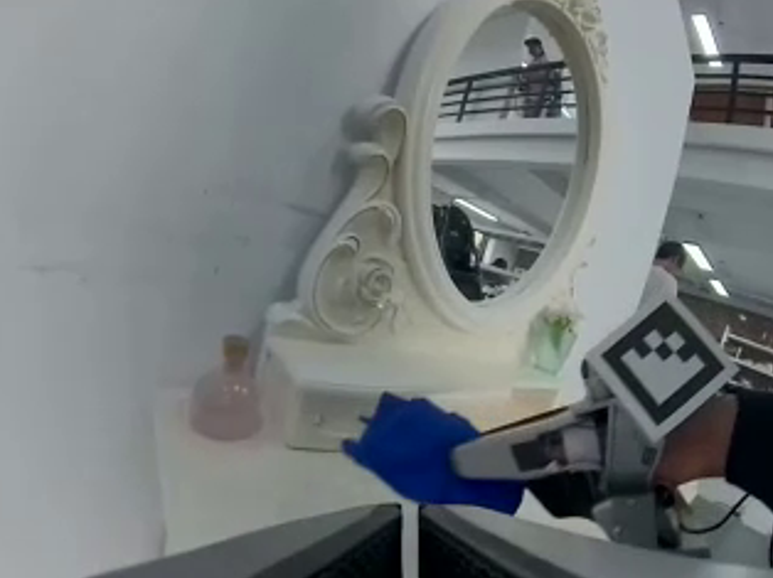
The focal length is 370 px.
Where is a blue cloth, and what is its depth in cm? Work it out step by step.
Location: (407, 446)
Opposite edges: (412, 501), (471, 423)
Size in the image = sqrt((471 - 412)^2 + (501 - 423)^2) = 98 px
Physical size: about 7.5 cm
Distance from the camera = focal length * physical size / size in the image = 370 * 7.5 / 98 = 28.3 cm
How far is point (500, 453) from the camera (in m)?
0.23
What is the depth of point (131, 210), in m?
0.35
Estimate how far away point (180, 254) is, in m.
0.40
